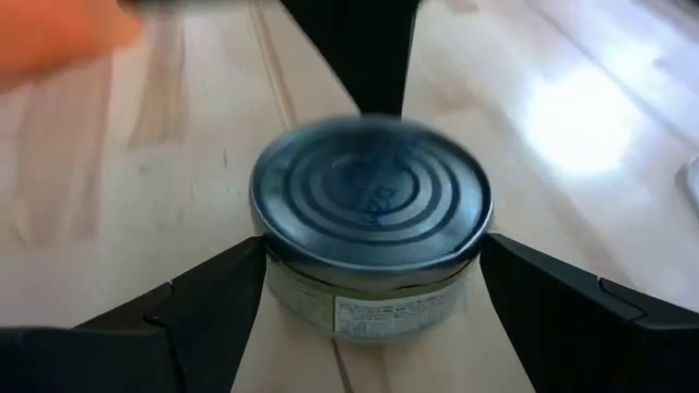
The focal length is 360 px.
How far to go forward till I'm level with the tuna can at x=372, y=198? Estimated 0.3 inches.
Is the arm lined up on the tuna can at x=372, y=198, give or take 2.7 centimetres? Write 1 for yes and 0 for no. 1
